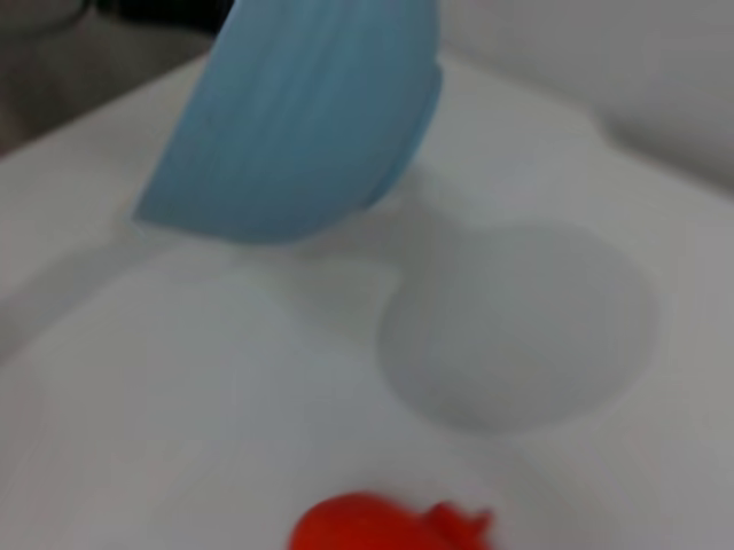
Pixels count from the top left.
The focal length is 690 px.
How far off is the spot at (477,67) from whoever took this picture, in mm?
Roughly 570 millimetres.
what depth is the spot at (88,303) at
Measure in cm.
I'd say 46.4 centimetres.
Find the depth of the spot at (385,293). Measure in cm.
The depth is 41.0 centimetres.
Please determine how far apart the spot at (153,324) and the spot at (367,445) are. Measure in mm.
I get 173 millimetres.
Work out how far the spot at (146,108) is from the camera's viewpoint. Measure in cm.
About 63.3 centimetres.
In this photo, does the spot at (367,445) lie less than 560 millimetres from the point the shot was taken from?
yes
